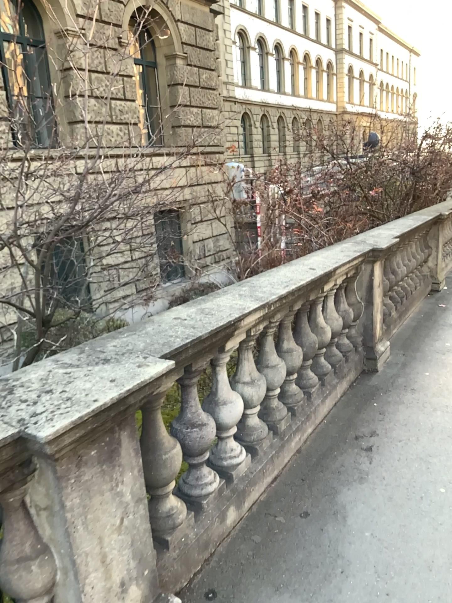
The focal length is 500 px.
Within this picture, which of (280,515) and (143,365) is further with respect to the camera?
(280,515)

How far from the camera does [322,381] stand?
3.47m

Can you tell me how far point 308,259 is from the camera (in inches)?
131

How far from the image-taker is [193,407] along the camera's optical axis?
2137mm

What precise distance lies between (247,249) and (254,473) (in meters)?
2.10

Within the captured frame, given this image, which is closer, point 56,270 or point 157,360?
point 157,360

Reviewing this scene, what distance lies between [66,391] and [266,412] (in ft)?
5.19

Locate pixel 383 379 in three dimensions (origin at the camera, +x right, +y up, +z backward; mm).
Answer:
(1262, -670, -4004)

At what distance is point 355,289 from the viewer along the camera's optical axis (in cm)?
393

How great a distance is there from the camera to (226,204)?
133 inches

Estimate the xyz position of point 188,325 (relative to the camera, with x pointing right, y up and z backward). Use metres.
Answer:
(-0.14, -0.12, -1.96)

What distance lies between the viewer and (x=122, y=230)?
2287mm

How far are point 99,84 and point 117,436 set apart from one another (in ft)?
4.83

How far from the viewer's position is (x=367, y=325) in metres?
4.20

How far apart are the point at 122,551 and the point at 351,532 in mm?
1181

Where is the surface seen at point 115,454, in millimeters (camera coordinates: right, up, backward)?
(-333, -485, -1532)

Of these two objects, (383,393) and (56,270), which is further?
(383,393)

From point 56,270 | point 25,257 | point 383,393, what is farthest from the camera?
point 383,393

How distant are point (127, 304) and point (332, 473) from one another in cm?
145

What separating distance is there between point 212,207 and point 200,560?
2.05 m

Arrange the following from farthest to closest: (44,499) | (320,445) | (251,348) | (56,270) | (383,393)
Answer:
1. (383,393)
2. (320,445)
3. (251,348)
4. (56,270)
5. (44,499)

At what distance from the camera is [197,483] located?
7.29 ft

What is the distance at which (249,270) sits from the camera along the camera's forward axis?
4.15 meters
